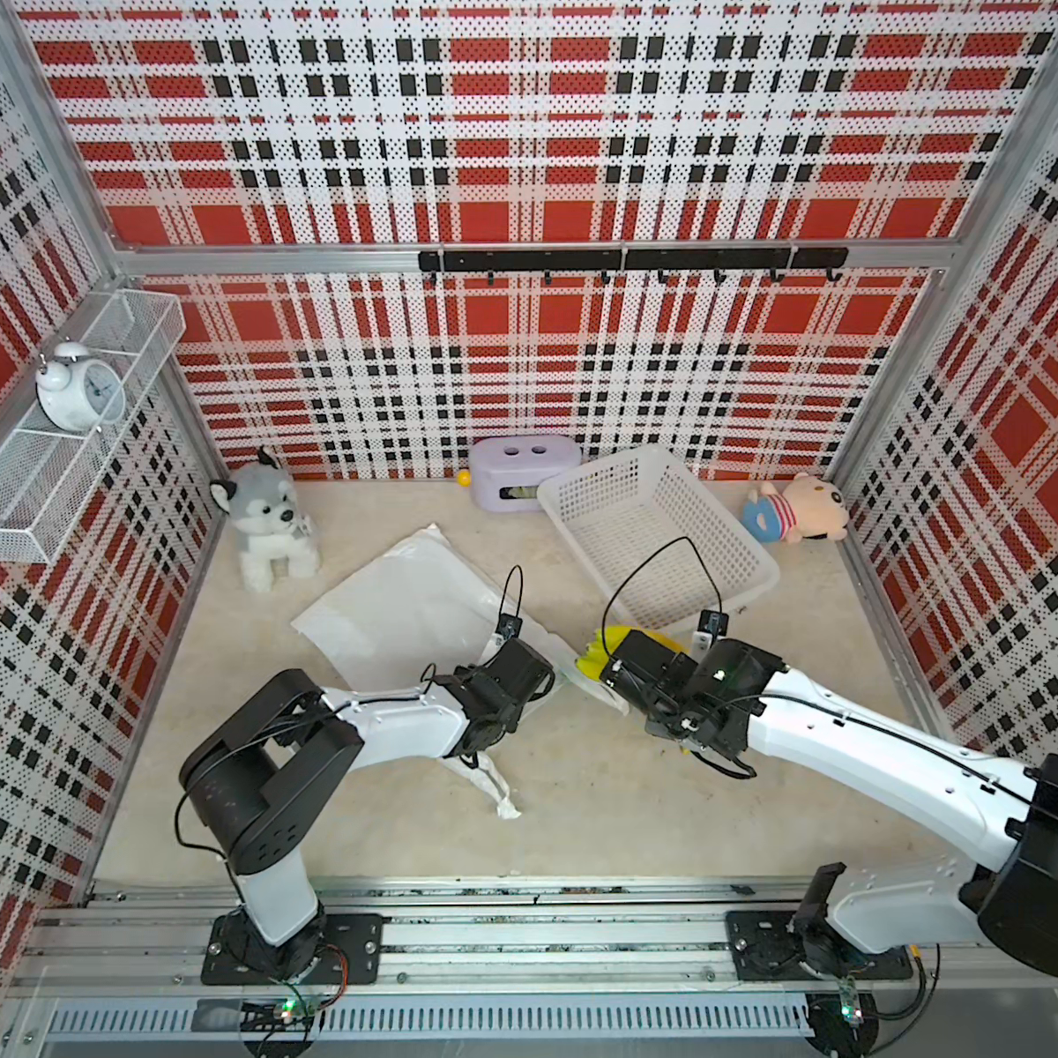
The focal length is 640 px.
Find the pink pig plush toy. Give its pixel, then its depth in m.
(805, 508), 1.105 m
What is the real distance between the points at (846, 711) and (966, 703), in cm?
60.8
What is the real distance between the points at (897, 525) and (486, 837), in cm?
84.9
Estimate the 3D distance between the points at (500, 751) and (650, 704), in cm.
34.8
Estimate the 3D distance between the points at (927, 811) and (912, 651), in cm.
71.9
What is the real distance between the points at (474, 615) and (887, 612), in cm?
71.5
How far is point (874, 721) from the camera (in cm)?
48.6
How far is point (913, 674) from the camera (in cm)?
103.6
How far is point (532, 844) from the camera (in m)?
0.834
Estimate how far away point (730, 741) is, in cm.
54.7
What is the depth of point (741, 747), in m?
0.541
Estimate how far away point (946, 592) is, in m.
0.979
